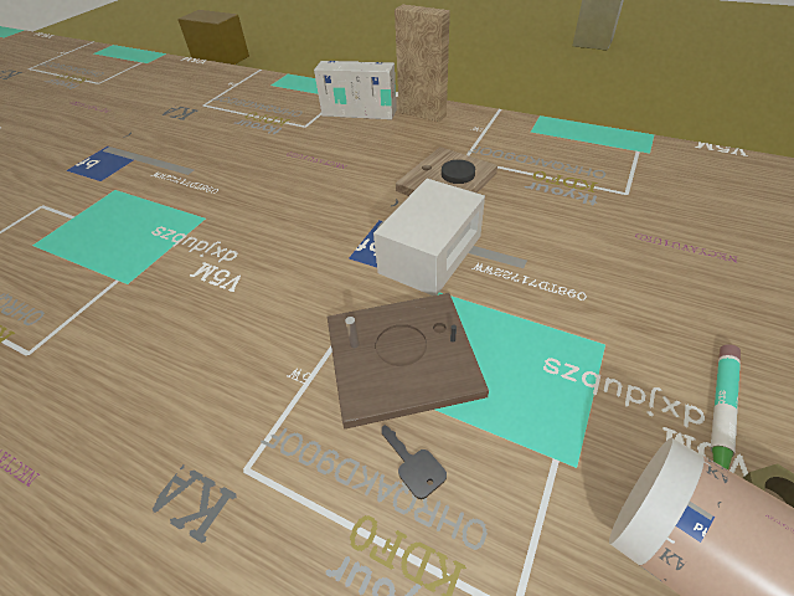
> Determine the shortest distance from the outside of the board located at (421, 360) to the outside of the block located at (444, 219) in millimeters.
6
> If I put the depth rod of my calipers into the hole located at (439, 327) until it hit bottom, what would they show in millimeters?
4
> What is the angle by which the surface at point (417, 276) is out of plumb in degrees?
0
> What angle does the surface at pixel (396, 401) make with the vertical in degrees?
90
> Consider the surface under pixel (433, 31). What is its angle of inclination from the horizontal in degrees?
90
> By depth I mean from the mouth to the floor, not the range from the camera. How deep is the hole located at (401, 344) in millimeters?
3
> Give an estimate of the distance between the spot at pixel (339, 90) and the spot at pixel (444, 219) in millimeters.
309
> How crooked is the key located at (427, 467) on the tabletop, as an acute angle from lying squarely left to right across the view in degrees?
52
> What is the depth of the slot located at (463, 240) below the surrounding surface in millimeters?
7
